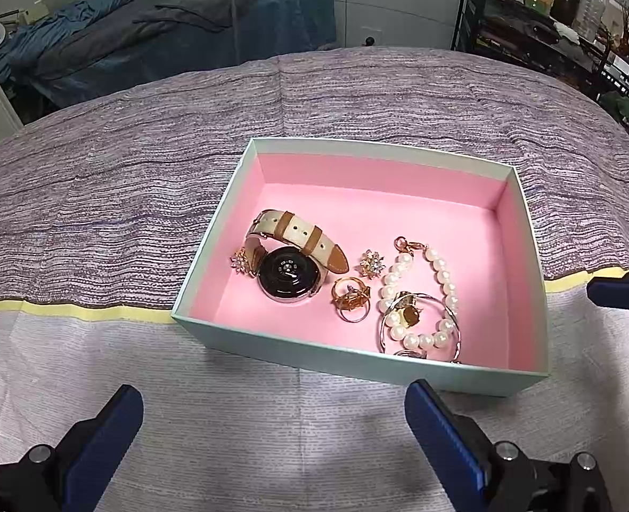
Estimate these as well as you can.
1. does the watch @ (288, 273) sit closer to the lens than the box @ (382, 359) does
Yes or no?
No.
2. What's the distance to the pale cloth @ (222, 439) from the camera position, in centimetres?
16 centimetres.
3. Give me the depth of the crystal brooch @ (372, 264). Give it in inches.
8 inches.
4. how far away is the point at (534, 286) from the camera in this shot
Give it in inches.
6 inches.
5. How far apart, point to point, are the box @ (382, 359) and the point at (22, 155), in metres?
0.56 metres.
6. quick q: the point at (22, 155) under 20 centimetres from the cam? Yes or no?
No.
